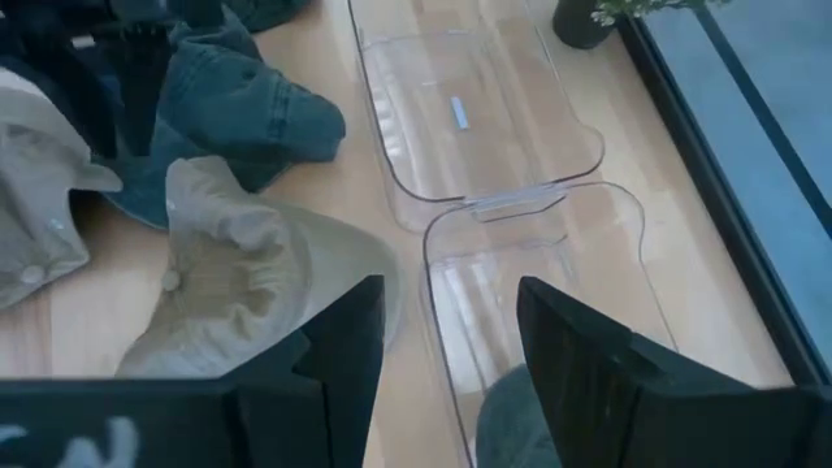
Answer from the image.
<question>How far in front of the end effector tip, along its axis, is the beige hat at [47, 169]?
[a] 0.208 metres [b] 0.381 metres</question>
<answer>a</answer>
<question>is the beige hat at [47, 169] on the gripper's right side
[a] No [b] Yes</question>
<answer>a</answer>
